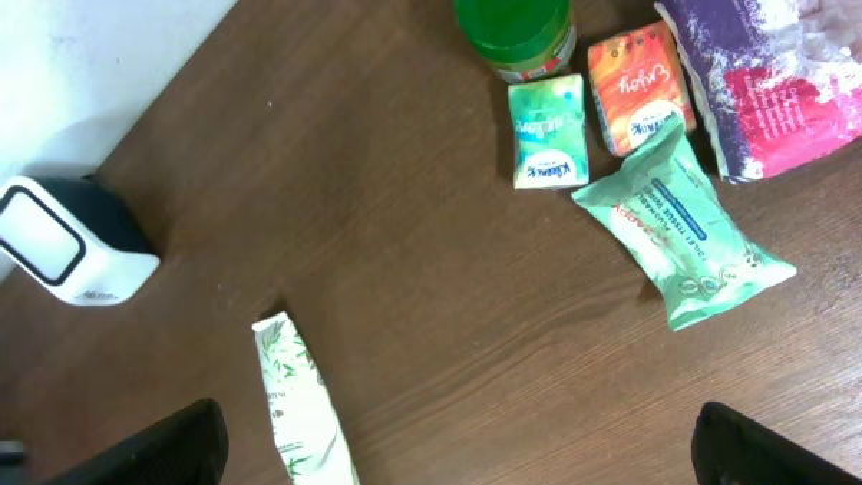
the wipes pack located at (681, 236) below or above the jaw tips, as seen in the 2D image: above
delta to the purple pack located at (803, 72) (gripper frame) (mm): 185 to the right / 59 up / 194 forward
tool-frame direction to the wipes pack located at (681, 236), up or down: down
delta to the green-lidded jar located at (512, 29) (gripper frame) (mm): 32 to the right / 80 up / 230 forward
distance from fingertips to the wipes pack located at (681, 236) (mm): 249
